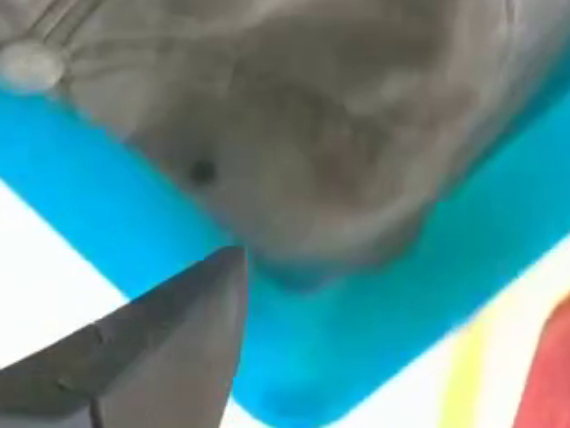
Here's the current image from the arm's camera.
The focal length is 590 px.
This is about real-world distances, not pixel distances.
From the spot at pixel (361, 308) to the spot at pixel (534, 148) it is eighty-five millimetres.
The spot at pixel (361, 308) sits two hundred eleven millimetres from the camera.
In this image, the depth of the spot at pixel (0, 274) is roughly two hundred thirty-one millimetres.
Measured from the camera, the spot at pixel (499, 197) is one hundred ninety-nine millimetres away.
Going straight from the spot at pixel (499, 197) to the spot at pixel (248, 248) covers ninety-two millimetres.
